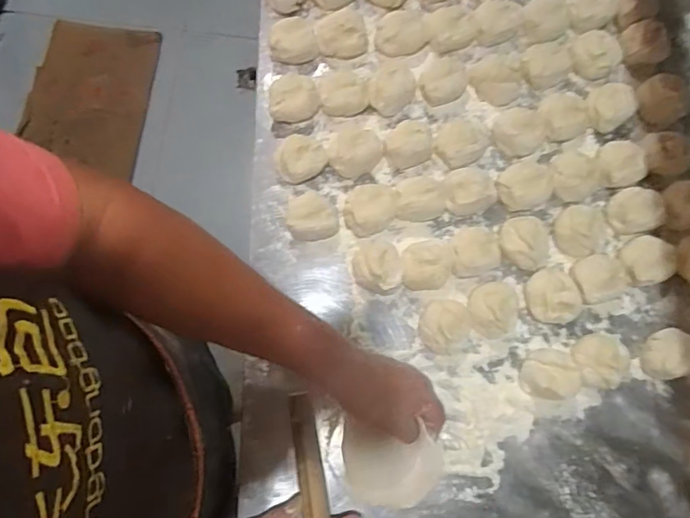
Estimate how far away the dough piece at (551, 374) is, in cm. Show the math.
Edges: (519, 375), (581, 376)
True size ≈ 6.0 cm
Size in the image = sqrt((581 - 519)^2 + (376 - 375)^2) = 62 px
Focal length ≈ 520 px
Depth = focal length * true size / size in the image = 520 * 6.0 / 62 = 50.3 cm
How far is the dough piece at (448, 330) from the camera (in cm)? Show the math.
Edges: (444, 299), (444, 354)
True size ≈ 5.5 cm
Size in the image = 354 - 299 = 55 px
Depth = focal length * true size / size in the image = 520 * 5.5 / 55 = 52.0 cm
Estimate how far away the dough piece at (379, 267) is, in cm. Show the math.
Edges: (376, 240), (376, 293)
True size ≈ 5.4 cm
Size in the image = 293 - 240 = 53 px
Depth = focal length * true size / size in the image = 520 * 5.4 / 53 = 53.0 cm
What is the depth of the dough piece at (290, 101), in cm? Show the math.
Edges: (268, 98), (319, 98)
True size ≈ 5.5 cm
Size in the image = 319 - 268 = 51 px
Depth = focal length * true size / size in the image = 520 * 5.5 / 51 = 56.1 cm
